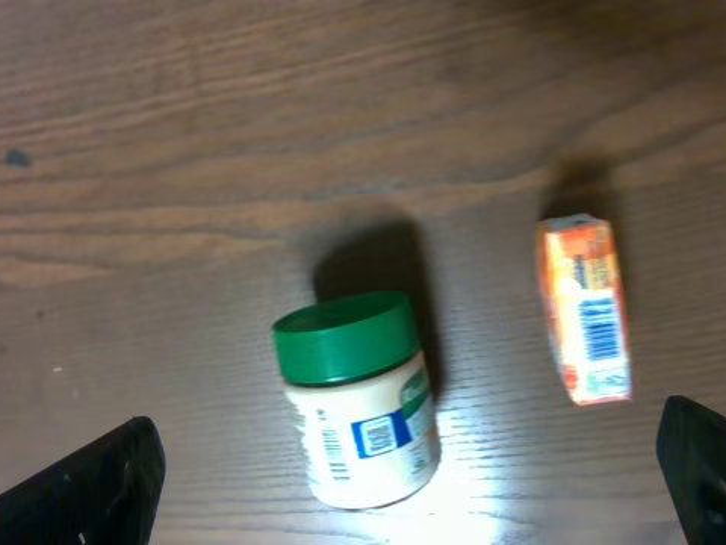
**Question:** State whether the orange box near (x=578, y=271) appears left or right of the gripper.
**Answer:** right

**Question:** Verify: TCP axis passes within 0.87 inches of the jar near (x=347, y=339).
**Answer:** no

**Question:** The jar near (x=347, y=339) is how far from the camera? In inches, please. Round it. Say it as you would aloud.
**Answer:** eight inches

